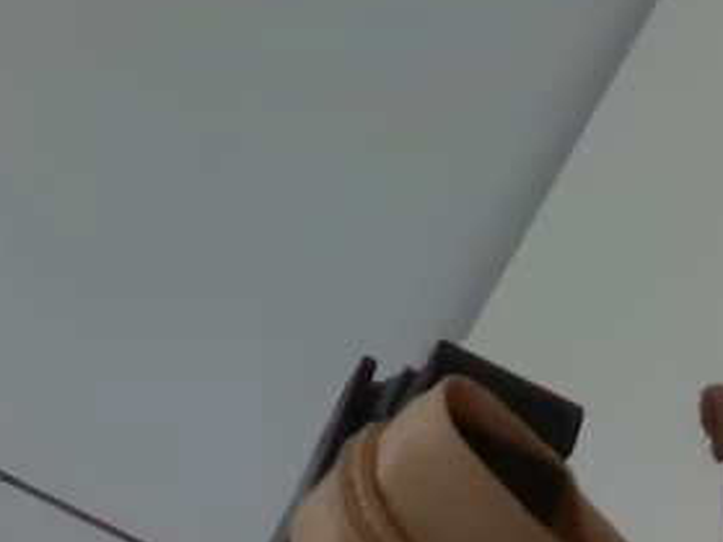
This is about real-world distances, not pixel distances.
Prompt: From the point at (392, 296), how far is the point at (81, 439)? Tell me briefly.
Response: Best guess: 17.0 centimeters.

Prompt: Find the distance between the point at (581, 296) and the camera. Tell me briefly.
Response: Approximately 72.0 centimeters.

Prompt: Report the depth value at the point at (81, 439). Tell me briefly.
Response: Estimated at 73.7 centimeters.

